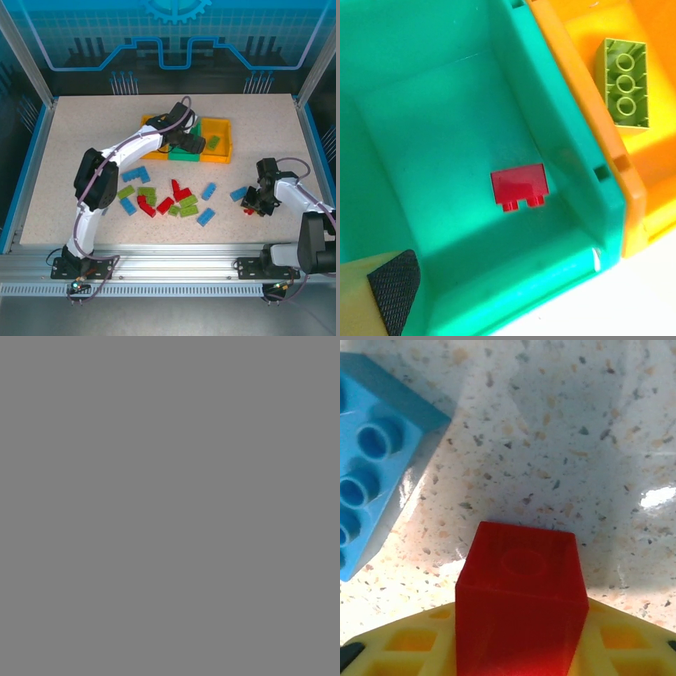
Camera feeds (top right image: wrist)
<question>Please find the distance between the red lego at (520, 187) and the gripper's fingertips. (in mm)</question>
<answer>73 millimetres</answer>
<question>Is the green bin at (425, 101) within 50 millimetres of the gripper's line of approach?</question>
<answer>No</answer>
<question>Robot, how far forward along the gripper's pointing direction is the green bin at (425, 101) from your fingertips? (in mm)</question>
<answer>122 millimetres</answer>
